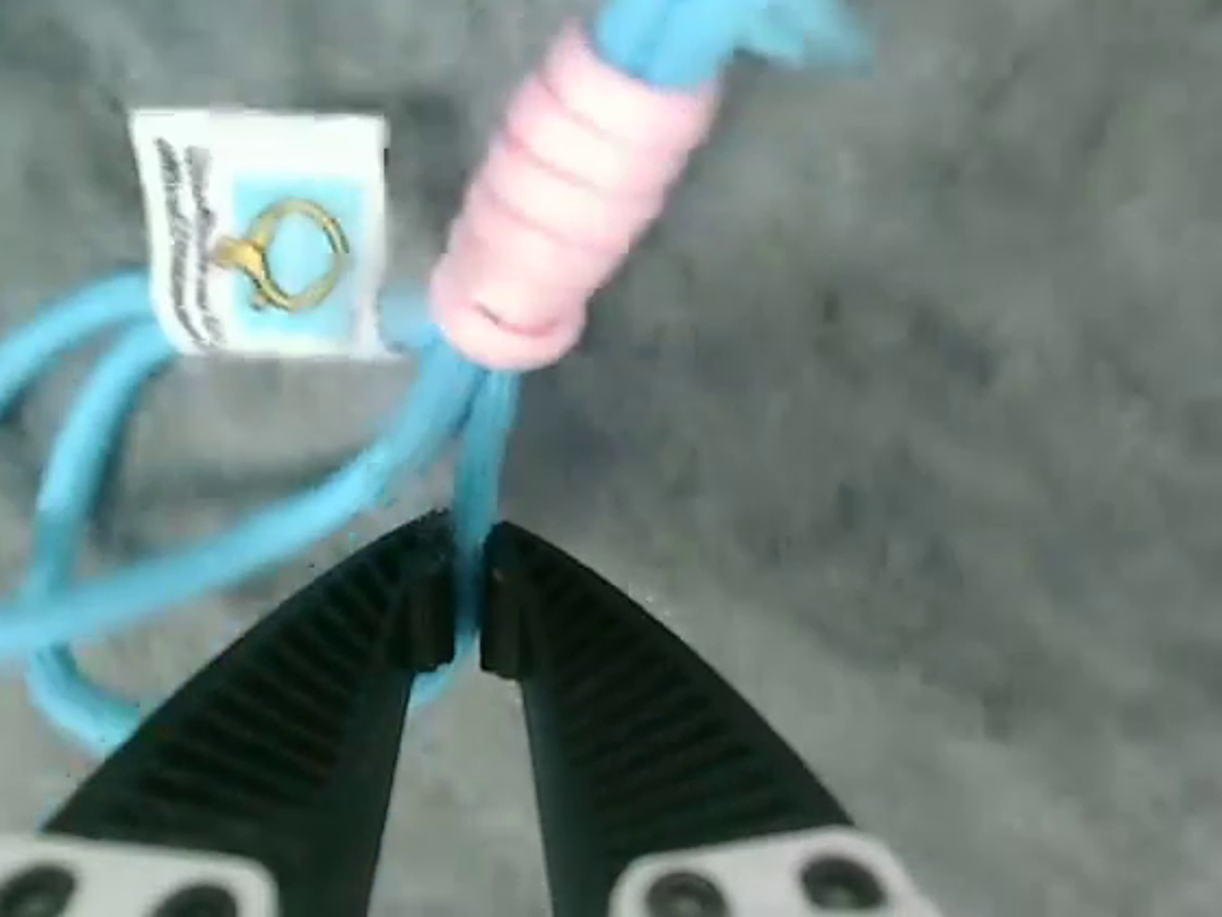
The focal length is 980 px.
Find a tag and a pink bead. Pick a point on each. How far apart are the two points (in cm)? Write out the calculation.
Tag: pixel (265, 201), depth ≈ 11.4 cm
Pink bead: pixel (590, 151), depth ≈ 9.2 cm
Gap across the image ≈ 3.7 cm
Depth gap = 11.4 − 9.2 = 2.2 cm
Total distance = √(gap across the image² + depth gap²) = √(3.7² + 2.2²) = 4.3 cm
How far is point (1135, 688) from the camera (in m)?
0.14
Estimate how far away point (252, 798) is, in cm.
8.4
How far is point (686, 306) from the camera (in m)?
0.12
